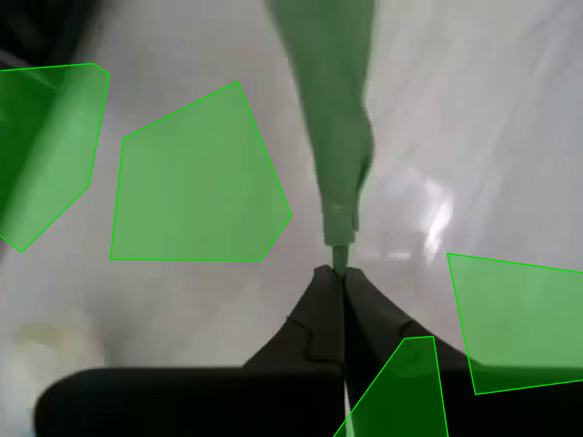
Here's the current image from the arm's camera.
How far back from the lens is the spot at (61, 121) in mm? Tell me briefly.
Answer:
Maybe 169 mm.
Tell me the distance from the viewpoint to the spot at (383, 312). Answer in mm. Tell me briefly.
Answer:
About 76 mm from the camera.
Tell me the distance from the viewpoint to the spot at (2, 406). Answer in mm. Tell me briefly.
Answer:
175 mm or so.
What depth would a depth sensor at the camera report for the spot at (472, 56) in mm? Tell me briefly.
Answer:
Estimated at 164 mm.
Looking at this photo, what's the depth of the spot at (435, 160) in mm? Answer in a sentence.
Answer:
The spot at (435, 160) sits about 166 mm away.
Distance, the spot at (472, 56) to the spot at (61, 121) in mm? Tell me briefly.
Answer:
Roughly 177 mm in a straight line.
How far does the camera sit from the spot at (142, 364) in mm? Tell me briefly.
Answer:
Close to 172 mm.
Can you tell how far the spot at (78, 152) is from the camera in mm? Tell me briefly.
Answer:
171 mm, roughly.
